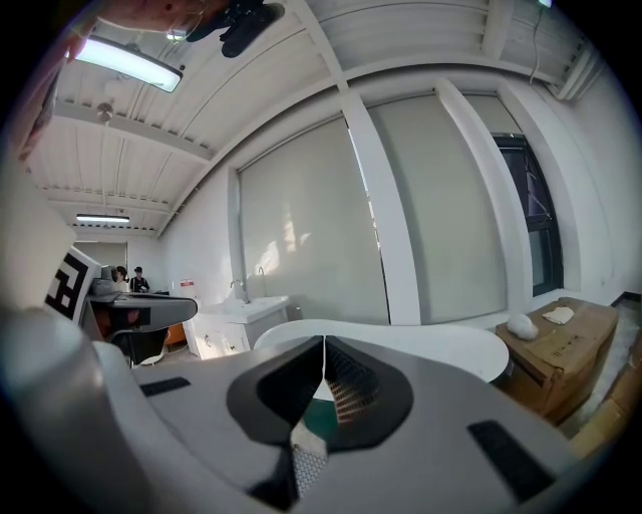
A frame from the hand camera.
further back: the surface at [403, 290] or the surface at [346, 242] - The surface at [346, 242].
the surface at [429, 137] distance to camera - 1.0 m.
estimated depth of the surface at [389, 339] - 0.9 m.
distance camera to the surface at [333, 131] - 1.3 m.
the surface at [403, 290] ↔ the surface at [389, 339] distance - 0.3 m.
